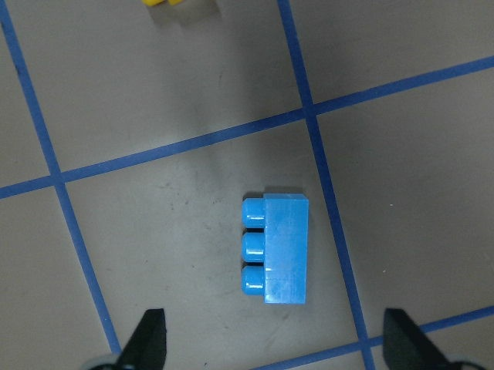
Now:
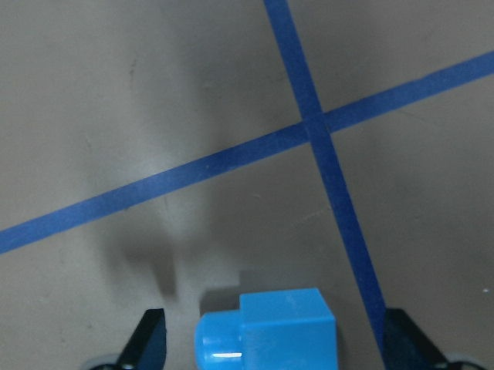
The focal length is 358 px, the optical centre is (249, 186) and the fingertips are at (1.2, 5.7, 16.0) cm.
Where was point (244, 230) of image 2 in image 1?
[269, 161]
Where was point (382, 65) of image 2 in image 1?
[345, 82]
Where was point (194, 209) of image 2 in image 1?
[245, 147]
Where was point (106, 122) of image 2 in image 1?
[205, 100]
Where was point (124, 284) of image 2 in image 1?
[206, 183]
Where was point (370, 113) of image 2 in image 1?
[337, 106]
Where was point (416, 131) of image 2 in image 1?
[360, 117]
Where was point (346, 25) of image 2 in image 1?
[328, 60]
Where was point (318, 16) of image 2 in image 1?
[315, 55]
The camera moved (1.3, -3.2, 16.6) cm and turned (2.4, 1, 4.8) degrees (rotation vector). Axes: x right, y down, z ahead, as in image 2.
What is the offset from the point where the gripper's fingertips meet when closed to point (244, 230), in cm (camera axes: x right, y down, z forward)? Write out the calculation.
In image 1: (269, 161)
Lens distortion: small
With the camera's turn undone = (269, 161) rotated by (-2.4, -1, -4.8) degrees = (261, 175)
Shift in y = 175 - 230 = -55 px
Pixels from centre = 175 - 186 = -11 px
Depth = (focal length × move down - pixels from centre × move ahead) / shift = (358 × (-3.2) - (-11) × 16.6) / (-55) = (-1145.6 - (-182.6)) / (-55) = -963 / (-55) = 17.5 cm
Right of the camera = (x - centre x) × depth / focal length = (244 - 249) × 17.5 / 358 = -0.2 cm
Down from the camera = (y - centre y) × depth / focal length = (230 - 186) × 17.5 / 358 = 2.2 cm
From the fingertips = (right, down, depth) - fingertips = (-0.2, 2.2, 17.5) - (1.2, 5.7, 16.0) = (-1.4, -3.5, 1.5) cm
Is that point where the fingertips would close? no
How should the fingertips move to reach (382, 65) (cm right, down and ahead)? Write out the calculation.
In image 1: (345, 82)
Lens distortion: small
With the camera's turn undone = (345, 82) rotated by (-2.4, -1, -4.8) degrees = (329, 91)
Shift in x = 329 - 382 = -53 px
Pixels from centre = 329 - 249 = 80 px
Depth = (focal length × move right - pixels from centre × move ahead) / shift = (358 × 1.3 - 80 × 16.6) / (-53) = (465.4 - 1328) / (-53) = -862.6 / (-53) = 16.3 cm
Right of the camera = (x - centre x) × depth / focal length = (382 - 249) × 16.3 / 358 = 6.1 cm
Down from the camera = (y - centre y) × depth / focal length = (65 - 186) × 16.3 / 358 = -5.5 cm
From the fingertips = (right, down, depth) - fingertips = (6.1, -5.5, 16.3) - (1.2, 5.7, 16.0) = (4.9, -11.2, 0.3) cm
Is that point where the fingertips would close? no
